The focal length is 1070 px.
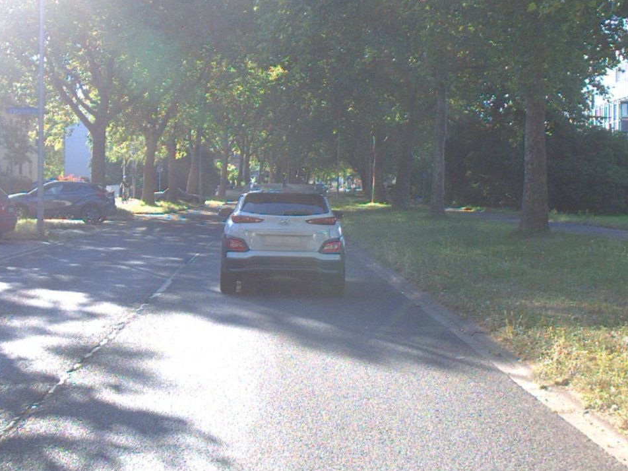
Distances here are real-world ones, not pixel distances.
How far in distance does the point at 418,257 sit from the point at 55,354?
1211 cm

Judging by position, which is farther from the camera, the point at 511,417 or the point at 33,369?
the point at 33,369

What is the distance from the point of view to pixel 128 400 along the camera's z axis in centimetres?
772

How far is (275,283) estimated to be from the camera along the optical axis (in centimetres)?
1541

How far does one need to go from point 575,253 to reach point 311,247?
7.75m

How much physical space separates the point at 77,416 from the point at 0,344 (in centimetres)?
341

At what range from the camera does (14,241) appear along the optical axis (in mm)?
27030

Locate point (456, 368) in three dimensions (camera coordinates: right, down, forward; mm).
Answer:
(1220, 1088, 9299)

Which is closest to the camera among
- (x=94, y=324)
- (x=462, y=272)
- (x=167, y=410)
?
(x=167, y=410)

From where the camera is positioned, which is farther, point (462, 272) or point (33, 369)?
point (462, 272)

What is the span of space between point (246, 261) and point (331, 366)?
5330 millimetres

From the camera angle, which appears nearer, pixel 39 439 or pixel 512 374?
pixel 39 439

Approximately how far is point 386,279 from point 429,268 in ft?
2.51

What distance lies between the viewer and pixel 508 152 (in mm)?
65671

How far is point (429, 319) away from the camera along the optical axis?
507 inches

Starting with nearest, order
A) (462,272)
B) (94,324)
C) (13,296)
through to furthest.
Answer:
(94,324) < (13,296) < (462,272)

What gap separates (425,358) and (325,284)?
5.11 m

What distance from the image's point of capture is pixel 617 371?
27.5 ft

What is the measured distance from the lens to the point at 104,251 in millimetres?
24568

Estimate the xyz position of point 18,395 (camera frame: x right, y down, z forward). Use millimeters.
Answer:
(-2187, 1129, 7863)

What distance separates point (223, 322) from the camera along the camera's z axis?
1217cm

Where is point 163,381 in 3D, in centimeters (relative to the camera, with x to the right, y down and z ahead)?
(-120, 111, 853)

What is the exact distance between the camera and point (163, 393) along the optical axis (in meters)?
7.98
